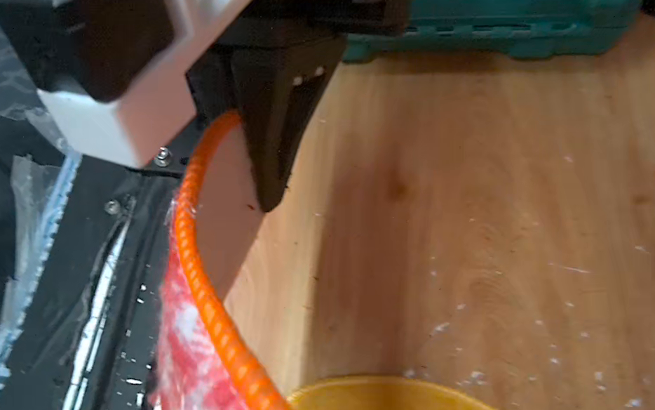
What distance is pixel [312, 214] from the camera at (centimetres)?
About 32.2 cm.
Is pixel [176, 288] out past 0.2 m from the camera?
No.
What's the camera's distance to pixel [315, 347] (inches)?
About 11.0 in.
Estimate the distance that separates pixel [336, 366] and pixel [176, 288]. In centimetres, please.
About 19.1 cm.
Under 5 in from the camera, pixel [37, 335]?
No.
